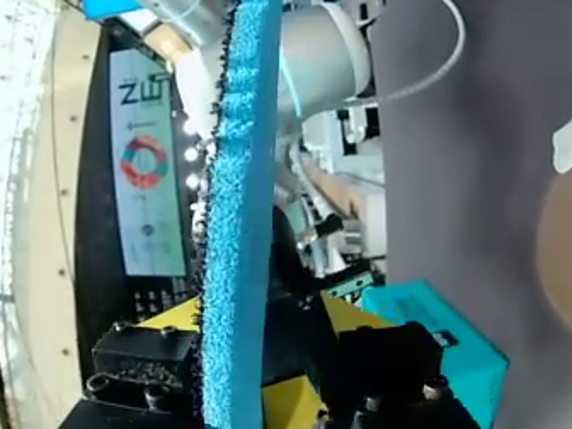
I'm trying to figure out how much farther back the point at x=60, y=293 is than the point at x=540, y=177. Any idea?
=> About 15.3 ft
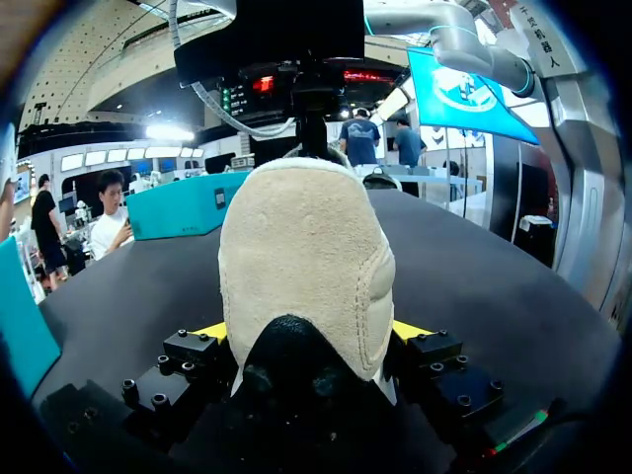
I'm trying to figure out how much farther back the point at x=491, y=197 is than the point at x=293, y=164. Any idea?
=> About 4.1 ft
